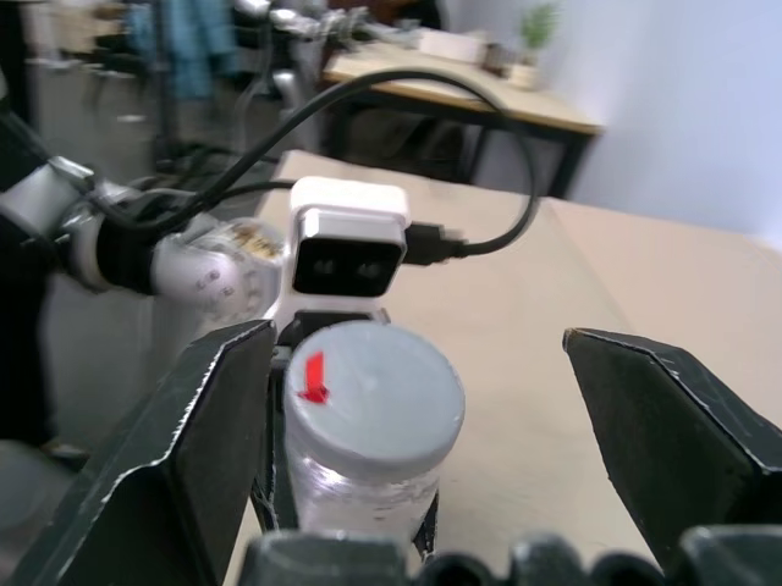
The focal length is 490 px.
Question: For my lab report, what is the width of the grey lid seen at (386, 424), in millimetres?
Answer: ~46 mm.

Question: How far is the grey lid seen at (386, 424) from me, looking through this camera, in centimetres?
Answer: ~11.9 cm.

